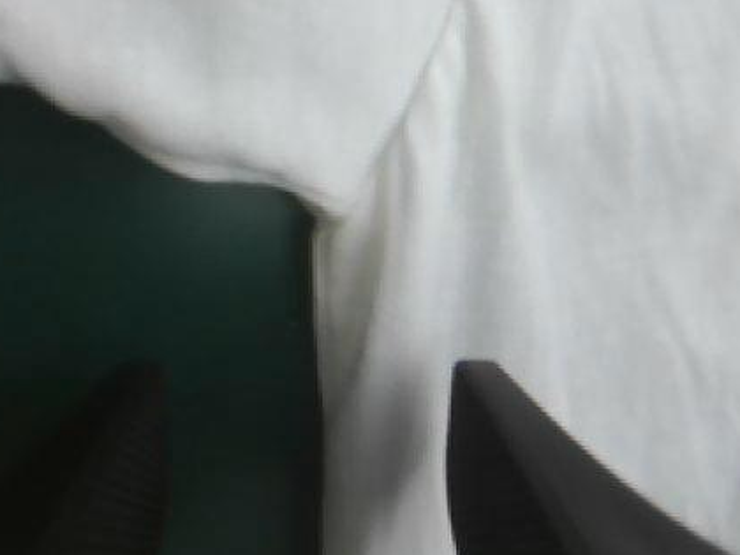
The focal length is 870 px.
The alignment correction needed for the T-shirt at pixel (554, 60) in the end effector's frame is 0.039 m to the right and 0.042 m up.
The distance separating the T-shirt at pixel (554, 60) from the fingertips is 0.070 m.
